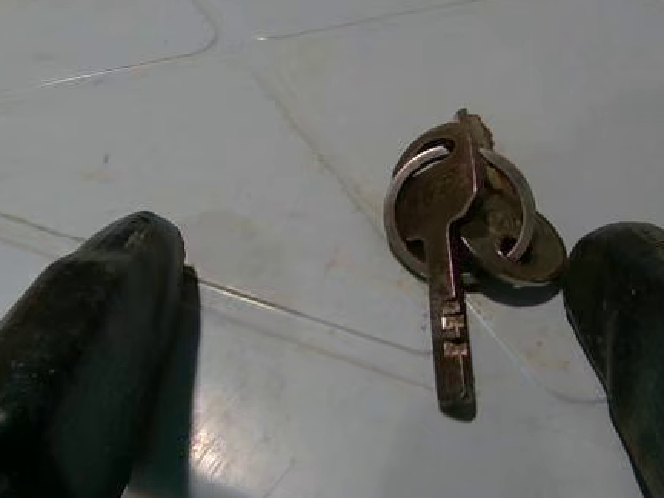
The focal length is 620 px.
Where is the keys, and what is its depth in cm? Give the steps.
Position in the image: (463, 229)
Opposite edges: (419, 279), (559, 235)
Size in the image = √((559 − 419)² + (279 − 235)²) = 147 px
Real size ≈ 2.7 cm
Distance = focal length × real size ÷ size in the image = 620 × 2.7 ÷ 147 = 11.4 cm
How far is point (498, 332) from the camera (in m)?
0.101
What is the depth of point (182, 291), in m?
0.105
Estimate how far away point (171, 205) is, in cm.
11.7
